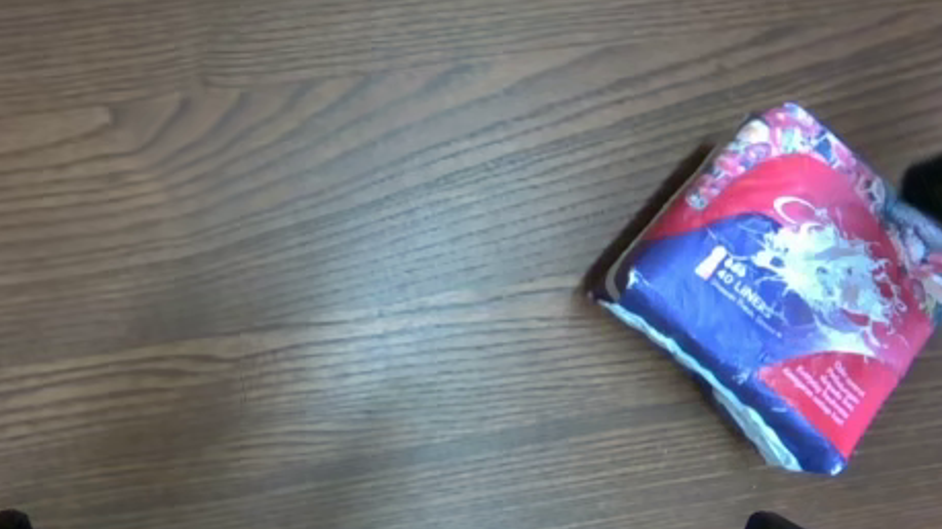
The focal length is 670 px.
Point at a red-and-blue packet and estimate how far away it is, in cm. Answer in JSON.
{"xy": [789, 279], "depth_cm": 29.6}
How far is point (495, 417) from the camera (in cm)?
34.1
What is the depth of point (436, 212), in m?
0.346
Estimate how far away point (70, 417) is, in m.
0.324
